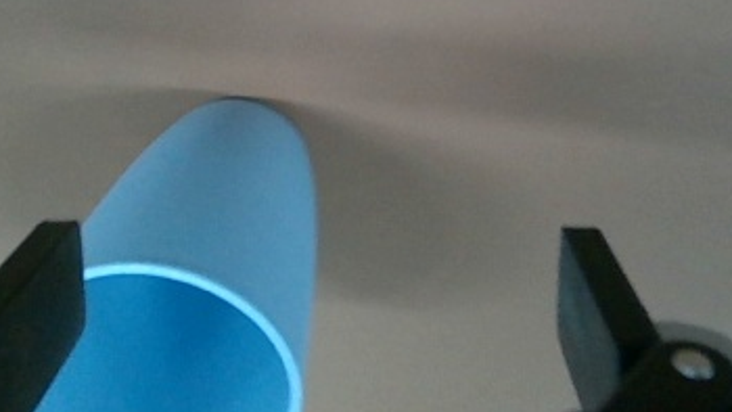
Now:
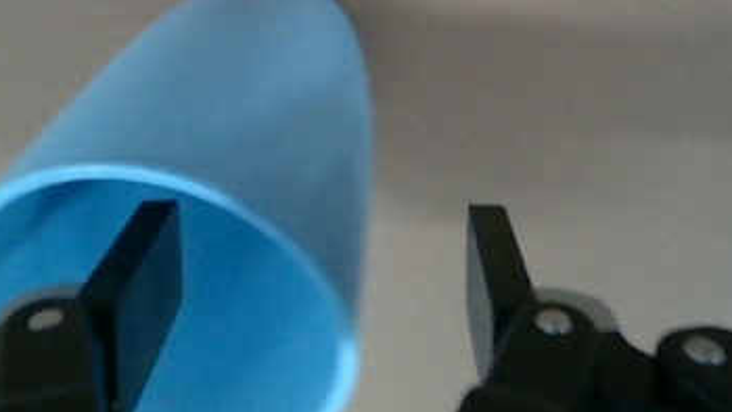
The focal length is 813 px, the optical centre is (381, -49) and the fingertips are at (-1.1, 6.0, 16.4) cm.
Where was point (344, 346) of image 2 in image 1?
[294, 393]
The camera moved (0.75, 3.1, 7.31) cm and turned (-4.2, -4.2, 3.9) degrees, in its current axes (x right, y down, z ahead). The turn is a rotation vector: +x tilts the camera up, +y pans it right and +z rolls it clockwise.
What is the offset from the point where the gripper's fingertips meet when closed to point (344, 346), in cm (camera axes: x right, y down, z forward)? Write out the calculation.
Match in image 1: (294, 393)
Lens distortion: small
Corrected for the turn = (294, 393) rotated by (4.2, 4.2, -3.9) degrees = (383, 320)
Parallax in x = 383 - 344 = 39 px
Pixels from centre = 383 - 381 = 2 px
Depth = (focal length × move right - pixels from centre × move ahead) / parallax = (813 × 0.75 - 2 × 7.31) / 39 = (609.75 - 14.62) / 39 = 595.13 / 39 = 15.3 cm
Right of the camera = (x - centre x) × depth / focal length = (344 - 381) × 15.3 / 813 = -0.7 cm
Down from the camera = (y - centre y) × depth / focal length = (346 - (-49)) × 15.3 / 813 = 7.4 cm
From the fingertips = (right, down, depth) - fingertips = (-0.7, 7.4, 15.3) - (-1.1, 6.0, 16.4) = (0.4, 1.4, -1.1) cm
Between the fingers? maybe
